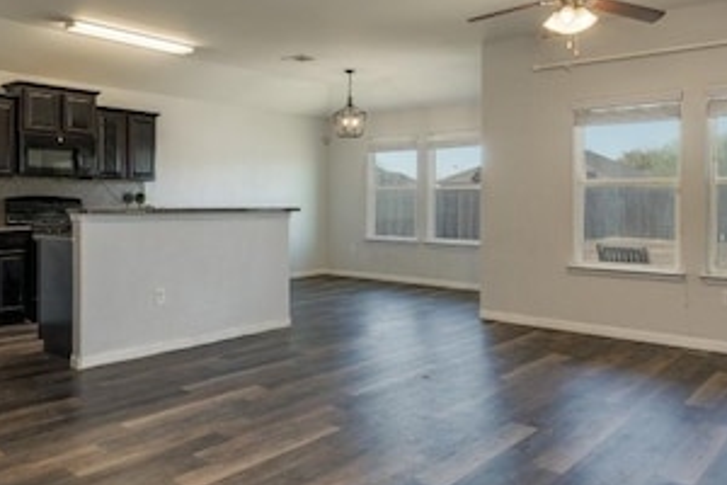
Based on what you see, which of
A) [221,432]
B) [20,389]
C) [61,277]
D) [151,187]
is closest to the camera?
[221,432]

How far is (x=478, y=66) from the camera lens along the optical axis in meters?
7.30

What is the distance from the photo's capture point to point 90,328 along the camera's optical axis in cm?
466

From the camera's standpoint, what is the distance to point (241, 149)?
30.1 feet

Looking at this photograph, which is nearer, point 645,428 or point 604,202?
point 645,428

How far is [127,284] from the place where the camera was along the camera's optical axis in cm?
488

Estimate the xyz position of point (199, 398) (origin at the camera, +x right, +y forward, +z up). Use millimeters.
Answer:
(-981, 3972, -920)

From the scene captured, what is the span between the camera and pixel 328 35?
19.6 ft

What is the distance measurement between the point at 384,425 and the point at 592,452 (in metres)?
1.04

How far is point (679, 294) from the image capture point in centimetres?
541

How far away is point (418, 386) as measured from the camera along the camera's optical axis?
4.26 m

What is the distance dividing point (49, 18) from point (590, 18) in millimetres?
4368

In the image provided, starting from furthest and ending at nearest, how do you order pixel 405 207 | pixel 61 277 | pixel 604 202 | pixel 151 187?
pixel 405 207
pixel 151 187
pixel 604 202
pixel 61 277

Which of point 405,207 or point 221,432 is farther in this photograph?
point 405,207

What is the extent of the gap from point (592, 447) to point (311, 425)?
142cm

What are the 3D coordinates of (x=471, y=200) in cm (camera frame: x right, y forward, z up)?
(147, 894, 61)

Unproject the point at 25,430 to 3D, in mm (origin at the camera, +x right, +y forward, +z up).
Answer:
(-1746, 3430, -956)

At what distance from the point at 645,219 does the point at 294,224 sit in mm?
5511

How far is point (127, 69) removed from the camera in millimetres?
7185

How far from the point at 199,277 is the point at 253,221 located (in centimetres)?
76

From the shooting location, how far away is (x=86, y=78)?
286 inches

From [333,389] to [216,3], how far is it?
10.1 feet

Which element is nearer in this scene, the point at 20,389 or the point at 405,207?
the point at 20,389
